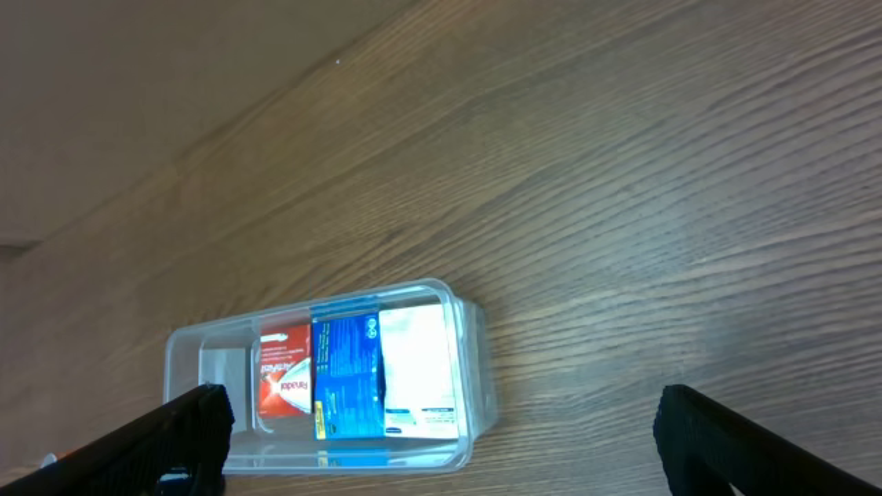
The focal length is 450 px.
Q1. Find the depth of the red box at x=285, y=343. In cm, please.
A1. 46.3 cm.

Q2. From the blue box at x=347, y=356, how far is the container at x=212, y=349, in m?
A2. 0.155 m.

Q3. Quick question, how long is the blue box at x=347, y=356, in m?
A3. 0.110 m.

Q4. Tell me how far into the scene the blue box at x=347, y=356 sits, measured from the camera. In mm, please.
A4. 422 mm.

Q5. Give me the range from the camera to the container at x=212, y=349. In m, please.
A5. 0.463 m.

